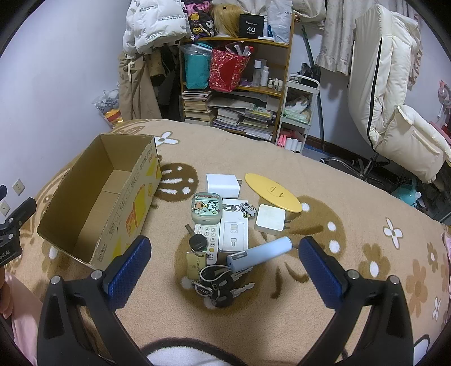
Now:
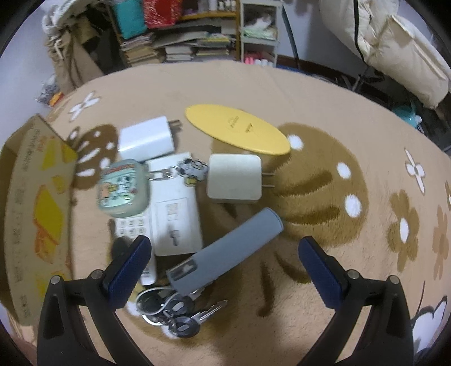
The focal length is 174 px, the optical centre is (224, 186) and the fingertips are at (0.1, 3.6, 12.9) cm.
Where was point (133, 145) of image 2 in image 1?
[214, 186]
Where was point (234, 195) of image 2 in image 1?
[269, 226]
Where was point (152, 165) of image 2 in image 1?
[224, 201]
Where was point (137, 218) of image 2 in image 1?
[211, 227]
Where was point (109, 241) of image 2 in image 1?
[183, 237]
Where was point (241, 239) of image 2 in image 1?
[271, 247]
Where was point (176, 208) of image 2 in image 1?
[236, 227]
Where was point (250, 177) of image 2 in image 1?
[278, 219]
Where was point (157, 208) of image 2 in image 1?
[225, 225]
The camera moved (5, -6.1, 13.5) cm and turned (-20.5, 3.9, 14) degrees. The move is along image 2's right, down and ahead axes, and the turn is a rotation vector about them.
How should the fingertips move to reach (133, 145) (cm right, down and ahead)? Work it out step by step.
Match in image 1: (214, 186)
Lens distortion: too large to triangulate
Depth ≈ 16.4 cm
Right of the camera ≈ -9.7 cm
Down from the camera ≈ -4.4 cm
From the fingertips = (right, down, depth) - fingertips = (-9.7, -4.4, 16.4) - (0.1, 3.6, 12.9) = (-9.8, -8.0, 3.5) cm
Is that point where the fingertips would close? no
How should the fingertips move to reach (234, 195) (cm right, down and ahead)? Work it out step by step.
Match in image 1: (269, 226)
Lens distortion: small
Without the rotation = (269, 226) rotated by (20.5, -3.9, -14) degrees = (257, 153)
Disparity in y = 153 - 195 = -42 px
Pixels from centre = 153 - 186 = -33 px
Depth = (focal length × move down - pixels from centre × move ahead) / disparity = (174 × (-6.1) - (-33) × 13.5) / (-42) = (-1061.4 - (-445.5)) / (-42) = -615.9 / (-42) = 14.7 cm
Right of the camera = (x - centre x) × depth / focal length = (234 - 224) × 14.7 / 174 = 0.8 cm
Down from the camera = (y - centre y) × depth / focal length = (195 - 186) × 14.7 / 174 = 0.8 cm
From the fingertips = (right, down, depth) - fingertips = (0.8, 0.8, 14.7) - (0.1, 3.6, 12.9) = (0.7, -2.8, 1.8) cm
Is that point where the fingertips would close? no
